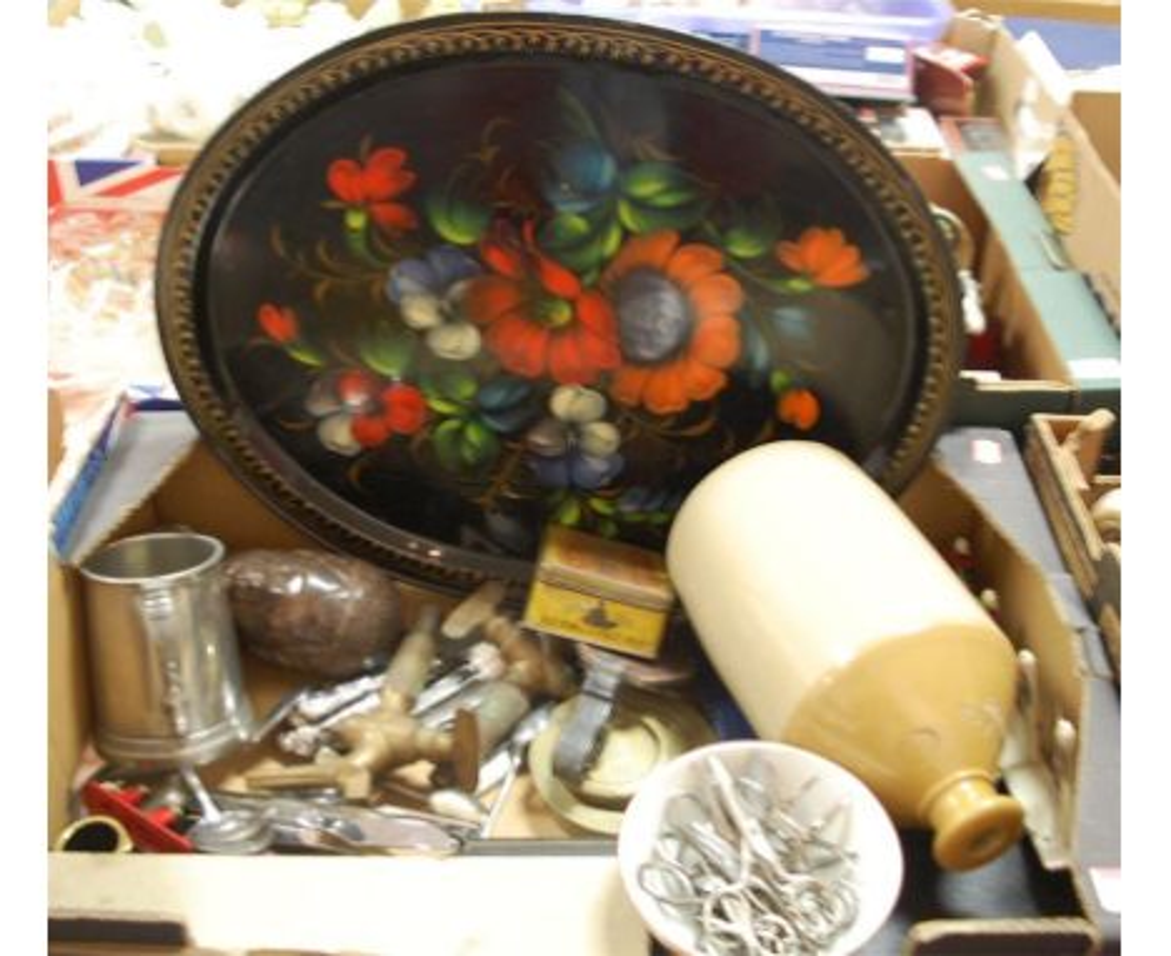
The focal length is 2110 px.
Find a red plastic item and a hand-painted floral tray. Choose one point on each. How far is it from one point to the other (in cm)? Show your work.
Red plastic item: pixel (136, 817), depth ~ 114.1 cm
Hand-painted floral tray: pixel (541, 286), depth ~ 122.9 cm
Gap across the image ~ 36.5 cm
Depth gap = 122.9 - 114.1 = 8.8 cm
Straight-line distance = sqrt(gap across the image**2 + depth gap**2) = sqrt(36.5**2 + 8.8**2) = 37.5 cm
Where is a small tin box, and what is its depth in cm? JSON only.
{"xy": [599, 591], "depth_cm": 125.8}
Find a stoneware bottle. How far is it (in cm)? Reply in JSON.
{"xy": [849, 636], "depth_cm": 106.5}
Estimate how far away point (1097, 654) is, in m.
1.117
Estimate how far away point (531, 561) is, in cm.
130.3
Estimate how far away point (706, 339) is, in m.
1.232
